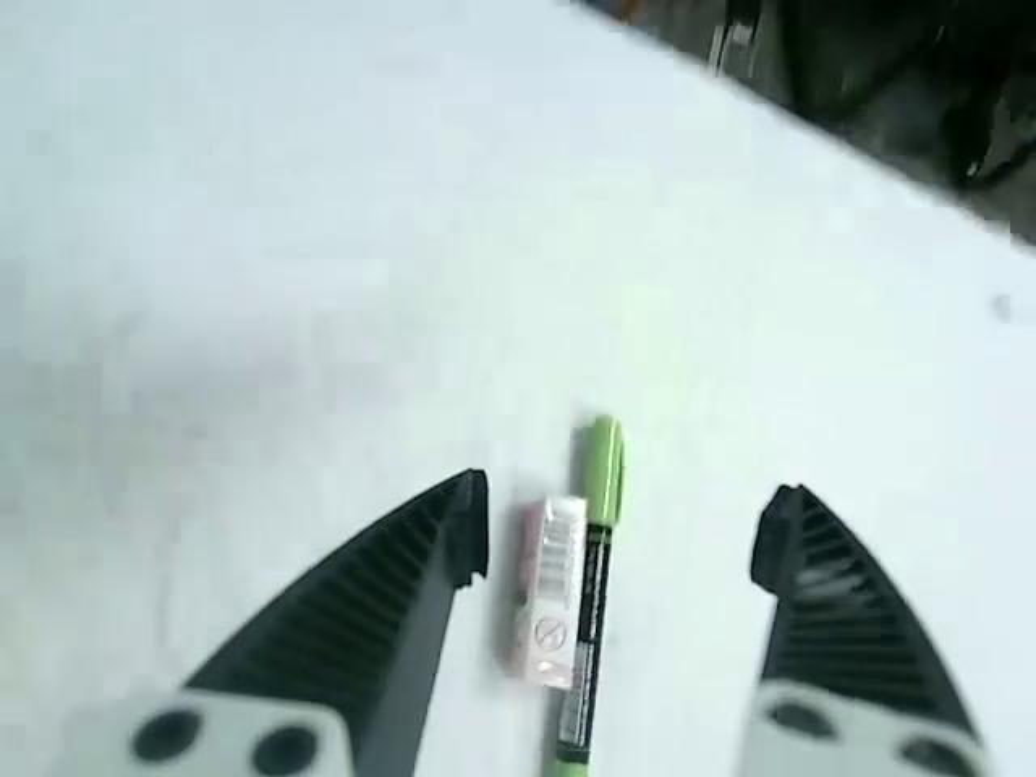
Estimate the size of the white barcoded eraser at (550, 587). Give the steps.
Real span ≈ 6.0 cm
Edges: (544, 684), (556, 496)
Span in the image = sqrt((556 - 544)^2 + (684 - 496)^2) = 188 px
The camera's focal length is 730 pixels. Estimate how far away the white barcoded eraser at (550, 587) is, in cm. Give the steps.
Depth = focal length * real span / span in the image = 730 * 6.0 / 188 = 23.3 cm
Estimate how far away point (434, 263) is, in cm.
29.2
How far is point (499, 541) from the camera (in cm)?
25.7
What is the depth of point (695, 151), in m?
0.364
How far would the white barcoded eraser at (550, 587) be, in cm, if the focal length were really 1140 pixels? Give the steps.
Depth = focal length * real span / span in the image = 1140 * 6.0 / 188 = 36.4 cm
